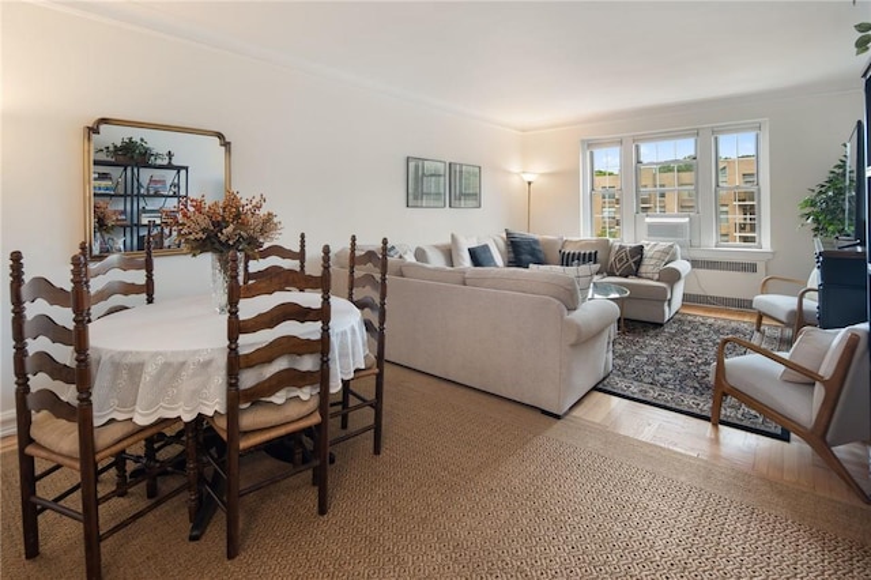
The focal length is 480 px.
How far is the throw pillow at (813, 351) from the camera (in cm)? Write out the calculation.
Endpoints: (820, 328), (792, 382)
Real size ≈ 26.8 cm
Apparent size = sqrt((820 - 792)^2 + (382 - 328)^2) = 61 px
Distance from the camera = focal length * real size / apparent size = 480 * 26.8 / 61 = 210.9 cm
